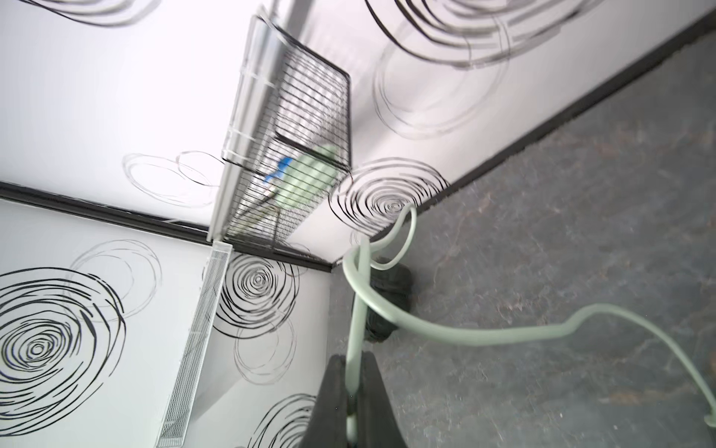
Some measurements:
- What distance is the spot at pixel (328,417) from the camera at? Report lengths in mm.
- Approx. 63 mm
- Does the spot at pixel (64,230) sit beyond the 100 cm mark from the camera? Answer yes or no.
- No
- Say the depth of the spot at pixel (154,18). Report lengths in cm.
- Approx. 31 cm
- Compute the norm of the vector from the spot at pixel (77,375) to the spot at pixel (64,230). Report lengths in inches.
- Approx. 13 in
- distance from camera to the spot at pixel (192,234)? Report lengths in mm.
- Approx. 776 mm
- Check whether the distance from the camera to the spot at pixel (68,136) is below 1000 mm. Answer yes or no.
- Yes
